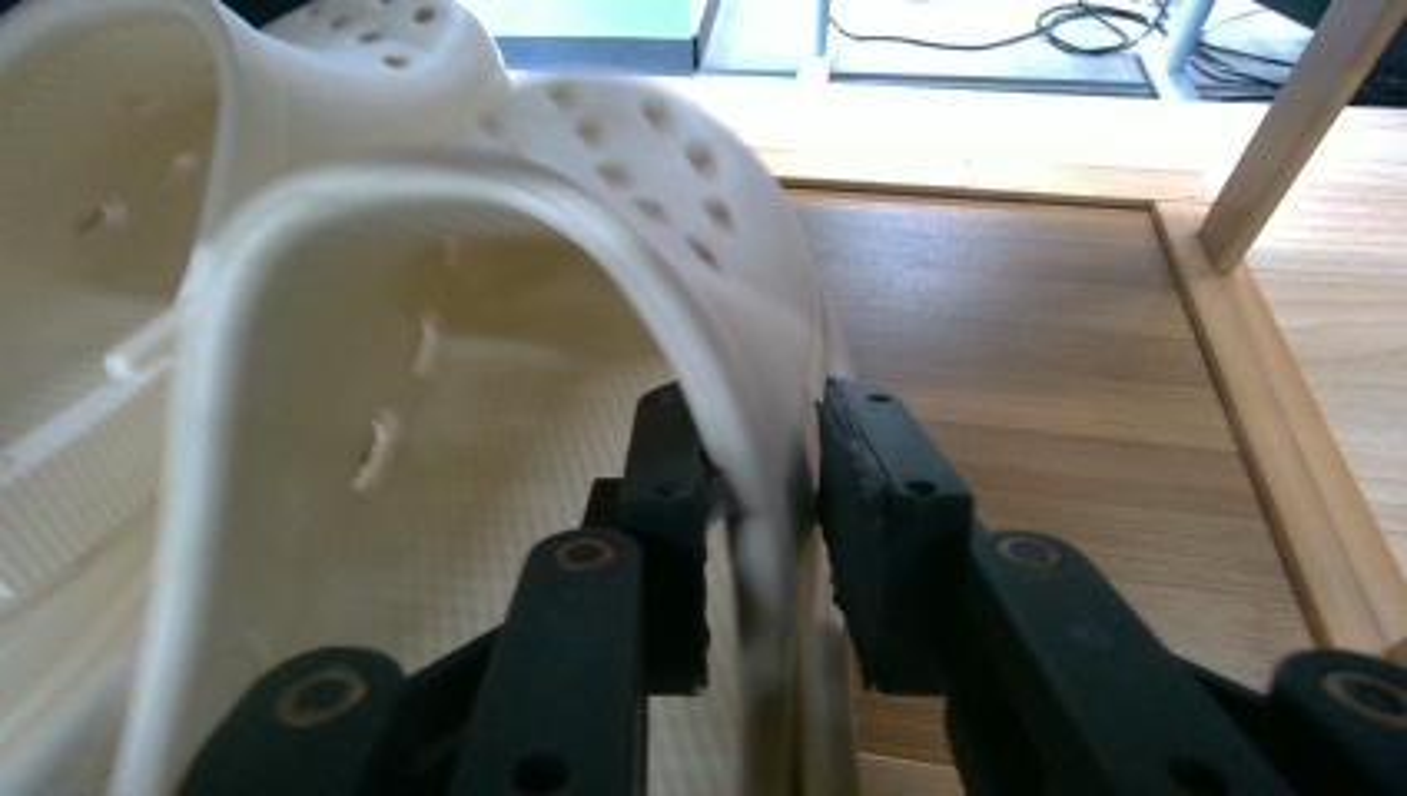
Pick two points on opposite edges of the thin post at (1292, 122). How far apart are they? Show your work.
Physical size ~ 1.7 cm
Edges: (1269, 107), (1322, 142)
Apparent size = sqrt((1322 - 1269)**2 + (142 - 107)**2) = 64 px
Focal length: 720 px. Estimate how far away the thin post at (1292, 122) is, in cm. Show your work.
Depth = focal length * physical size / apparent size = 720 * 1.7 / 64 = 19.1 cm
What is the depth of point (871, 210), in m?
0.248
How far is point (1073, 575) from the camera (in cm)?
6.5
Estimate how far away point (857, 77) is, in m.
1.533
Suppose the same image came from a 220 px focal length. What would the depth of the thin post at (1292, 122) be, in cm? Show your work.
Depth = focal length * physical size / apparent size = 220 * 1.7 / 64 = 5.8 cm
